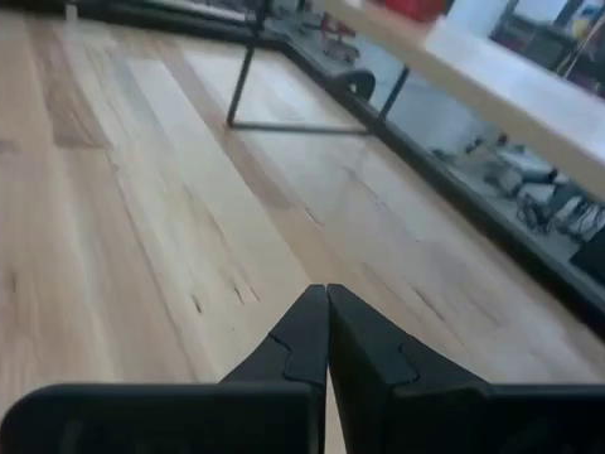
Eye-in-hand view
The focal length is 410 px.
Can you estimate how far the black shelf leg seen at x=241, y=82 is from the spot at pixel x=230, y=57? No need to be exact.
216 millimeters

Can you estimate how far the spot at pixel x=74, y=314 is from the spot at pixel x=159, y=88? No need to be exact.
286 millimeters

Can you estimate how far the spot at pixel x=440, y=125 is from the spot at pixel x=117, y=356? No need to be exact.
3655 millimeters

Can you estimate how far the spot at pixel x=170, y=285 is from the spot at pixel x=338, y=267? No need to be exact.
119 millimeters

what depth is the spot at pixel x=338, y=267 at
No need to be exact.
294 millimeters

